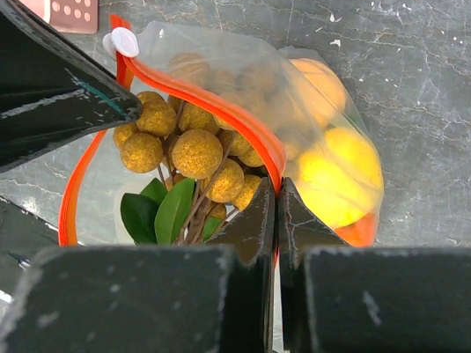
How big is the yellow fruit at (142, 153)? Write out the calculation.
True span ≈ 2.1 cm
Opposite edges: (121, 153), (162, 153)
Apparent span = 162 − 121 = 41 px
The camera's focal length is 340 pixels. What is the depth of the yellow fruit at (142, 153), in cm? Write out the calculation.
Distance = focal length × true span ÷ apparent span = 340 × 2.1 ÷ 41 = 17.4 cm
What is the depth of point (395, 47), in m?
0.351
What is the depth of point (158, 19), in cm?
37.0
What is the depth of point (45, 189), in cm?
41.4
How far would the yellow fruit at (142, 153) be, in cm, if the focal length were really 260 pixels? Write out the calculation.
Distance = focal length × true span ÷ apparent span = 260 × 2.1 ÷ 41 = 13.3 cm
